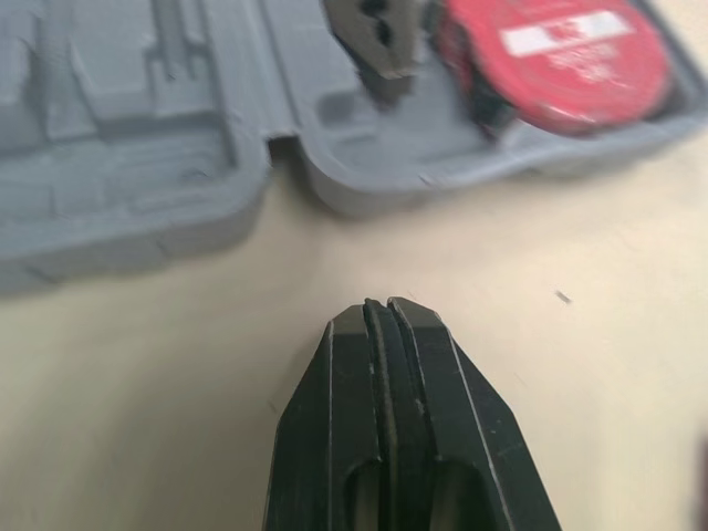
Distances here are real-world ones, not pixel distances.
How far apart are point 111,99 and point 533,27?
0.116 metres

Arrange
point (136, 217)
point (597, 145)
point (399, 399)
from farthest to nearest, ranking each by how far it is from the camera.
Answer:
point (597, 145)
point (136, 217)
point (399, 399)

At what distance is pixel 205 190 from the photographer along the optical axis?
0.311 feet

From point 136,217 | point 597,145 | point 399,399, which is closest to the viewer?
point 399,399

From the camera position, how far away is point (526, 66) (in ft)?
0.380

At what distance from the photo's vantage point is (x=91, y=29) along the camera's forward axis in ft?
0.377

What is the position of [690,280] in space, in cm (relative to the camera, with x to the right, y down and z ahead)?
(9.2, 0.4, 11.9)

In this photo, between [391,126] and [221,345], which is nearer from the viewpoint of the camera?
[221,345]

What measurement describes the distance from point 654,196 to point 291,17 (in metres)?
0.118

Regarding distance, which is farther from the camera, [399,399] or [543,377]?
[543,377]

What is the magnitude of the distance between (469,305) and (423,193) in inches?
1.20

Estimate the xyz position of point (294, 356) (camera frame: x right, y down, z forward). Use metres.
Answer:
(-0.014, 0.021, 0.100)

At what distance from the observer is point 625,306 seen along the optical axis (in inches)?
4.47

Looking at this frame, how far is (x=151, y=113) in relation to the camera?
0.363 ft

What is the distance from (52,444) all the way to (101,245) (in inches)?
1.65

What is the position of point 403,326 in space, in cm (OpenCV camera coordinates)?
(0.8, 1.1, 7.8)

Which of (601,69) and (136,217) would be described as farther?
(601,69)

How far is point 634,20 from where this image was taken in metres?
0.125

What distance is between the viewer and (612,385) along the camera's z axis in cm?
10.4

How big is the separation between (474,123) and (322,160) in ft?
0.160

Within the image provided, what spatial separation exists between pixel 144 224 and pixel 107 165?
2.6 centimetres

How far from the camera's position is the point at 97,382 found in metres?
0.094

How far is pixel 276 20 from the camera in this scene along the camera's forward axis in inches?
4.71
